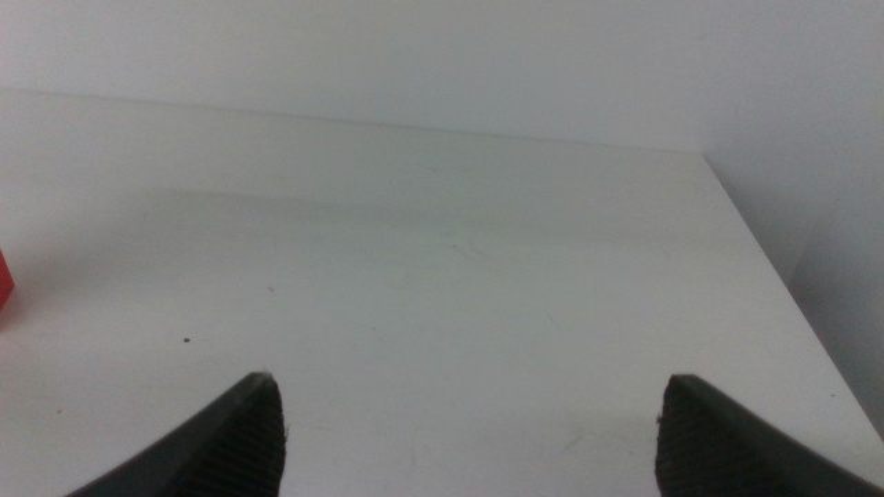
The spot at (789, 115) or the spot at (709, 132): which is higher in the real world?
The spot at (789, 115) is higher.
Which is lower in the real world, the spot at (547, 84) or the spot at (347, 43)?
It's the spot at (547, 84).
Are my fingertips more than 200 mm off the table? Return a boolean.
False
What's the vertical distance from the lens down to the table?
It's 230 mm up.
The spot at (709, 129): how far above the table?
Its height is 29 mm.
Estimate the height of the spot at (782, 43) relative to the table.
Its height is 115 mm.
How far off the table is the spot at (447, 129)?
Its height is 0 mm.
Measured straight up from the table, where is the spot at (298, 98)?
It's 20 mm up.
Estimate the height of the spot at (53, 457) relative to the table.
Its height is 0 mm.
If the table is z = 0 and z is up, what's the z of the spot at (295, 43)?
Its height is 75 mm.
